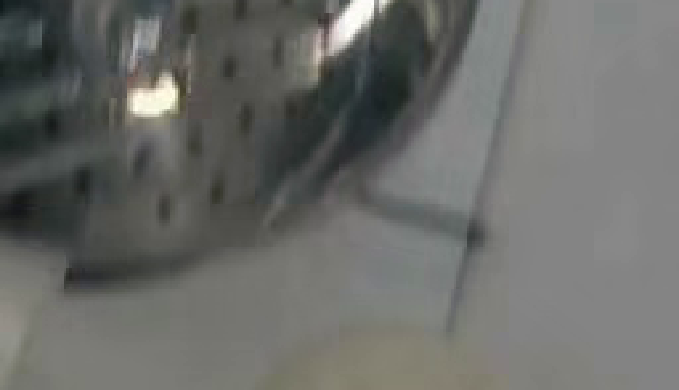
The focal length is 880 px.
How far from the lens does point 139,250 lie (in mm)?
328

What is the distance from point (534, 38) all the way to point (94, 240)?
0.398 m

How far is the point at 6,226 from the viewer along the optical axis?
311 millimetres

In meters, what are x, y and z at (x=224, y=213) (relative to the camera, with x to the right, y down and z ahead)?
(-0.045, 0.008, 0.345)

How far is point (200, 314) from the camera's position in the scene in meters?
0.497

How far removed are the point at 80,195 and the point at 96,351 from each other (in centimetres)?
16.6

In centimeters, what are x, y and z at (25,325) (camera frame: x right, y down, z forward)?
(-9.7, 4.0, 26.8)

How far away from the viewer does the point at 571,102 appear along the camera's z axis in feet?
2.061

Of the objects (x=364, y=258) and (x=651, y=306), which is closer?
(x=364, y=258)

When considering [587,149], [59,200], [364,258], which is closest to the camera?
[59,200]

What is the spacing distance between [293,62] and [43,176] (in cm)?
11.4

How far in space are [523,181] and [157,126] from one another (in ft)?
1.034

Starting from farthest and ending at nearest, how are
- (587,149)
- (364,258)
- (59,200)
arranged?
(587,149)
(364,258)
(59,200)

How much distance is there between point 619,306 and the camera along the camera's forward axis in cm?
62.6

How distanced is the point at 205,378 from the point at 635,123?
0.379 m

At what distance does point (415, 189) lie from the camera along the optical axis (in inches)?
22.00

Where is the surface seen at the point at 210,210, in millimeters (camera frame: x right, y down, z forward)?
(-50, 7, 347)

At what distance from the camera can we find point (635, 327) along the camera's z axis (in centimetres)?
62.9

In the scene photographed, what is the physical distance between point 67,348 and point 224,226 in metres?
0.168

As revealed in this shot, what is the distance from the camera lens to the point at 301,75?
0.375m

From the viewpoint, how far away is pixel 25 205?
31.6 centimetres

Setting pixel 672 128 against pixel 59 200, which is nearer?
pixel 59 200
